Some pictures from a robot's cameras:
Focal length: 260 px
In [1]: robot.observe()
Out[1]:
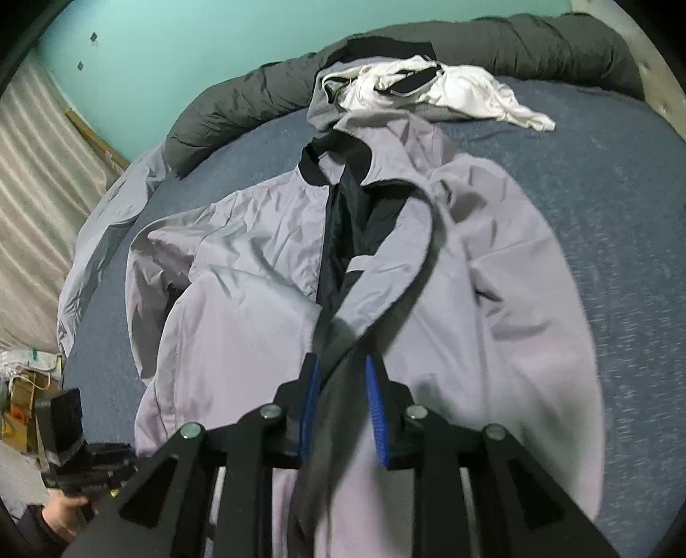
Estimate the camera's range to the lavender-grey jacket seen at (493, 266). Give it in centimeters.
around 19.6 cm
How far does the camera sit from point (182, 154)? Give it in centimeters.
around 70.9 cm
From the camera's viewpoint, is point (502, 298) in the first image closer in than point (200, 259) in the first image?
yes
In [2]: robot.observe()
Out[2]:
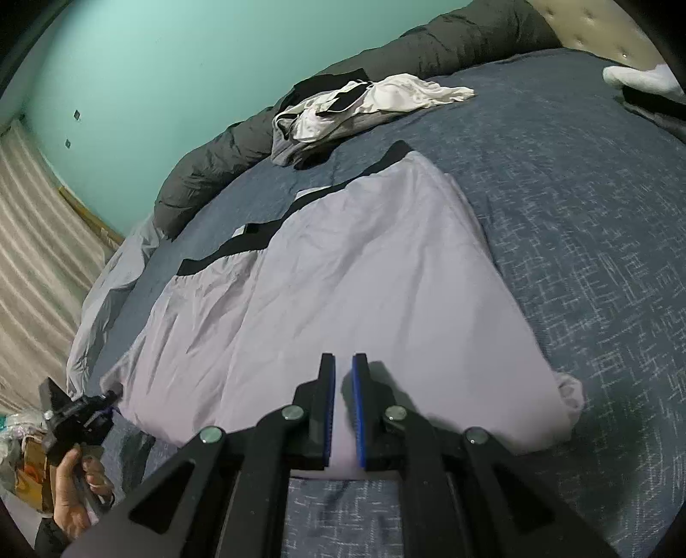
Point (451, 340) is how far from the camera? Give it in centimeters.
around 12.0 cm
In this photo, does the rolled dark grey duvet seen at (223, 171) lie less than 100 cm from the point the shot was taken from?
yes
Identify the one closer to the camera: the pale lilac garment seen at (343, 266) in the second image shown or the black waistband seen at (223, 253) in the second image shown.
the pale lilac garment
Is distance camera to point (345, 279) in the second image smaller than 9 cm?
no
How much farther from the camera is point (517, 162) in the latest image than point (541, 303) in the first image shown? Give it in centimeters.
3.6 cm
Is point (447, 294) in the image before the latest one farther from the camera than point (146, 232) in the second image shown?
no
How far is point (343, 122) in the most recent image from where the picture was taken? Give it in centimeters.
around 47.1 cm
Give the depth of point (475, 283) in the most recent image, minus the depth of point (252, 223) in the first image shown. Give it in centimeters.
-25.3 cm
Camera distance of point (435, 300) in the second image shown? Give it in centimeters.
around 13.9 cm
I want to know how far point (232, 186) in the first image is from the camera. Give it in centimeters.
around 53.1 cm
